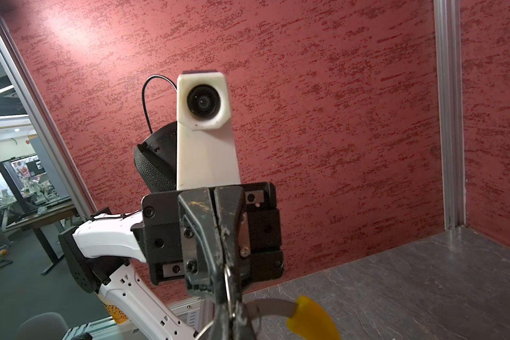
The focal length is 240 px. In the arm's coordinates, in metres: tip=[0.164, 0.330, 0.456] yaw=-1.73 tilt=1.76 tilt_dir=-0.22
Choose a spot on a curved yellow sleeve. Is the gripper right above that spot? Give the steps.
Curved yellow sleeve: pixel (311, 323)
Going straight down, the gripper lands at: (224, 320)
Offset right in the picture ≈ 0.035 m
Offset up in the picture ≈ 0.019 m
Picture right, in the arm's axes = (cos(yaw), sin(yaw)) = (cos(-1.73), sin(-1.73)) = (-0.159, -0.987)
Picture up, in the arm's axes = (-sin(yaw), cos(yaw)) = (0.987, -0.159)
Move = offset right × picture right + offset up × picture up = 0.035 × (-0.159, -0.987) + 0.019 × (0.987, -0.159) = (0.013, -0.038) m
New position = tip + move = (0.164, 0.330) + (0.013, -0.038) = (0.177, 0.292) m
Length of the move = √(0.013² + (-0.038)²) = 0.040 m
Lined up (within 0.02 m)? 0.040 ≥ 0.02, so no
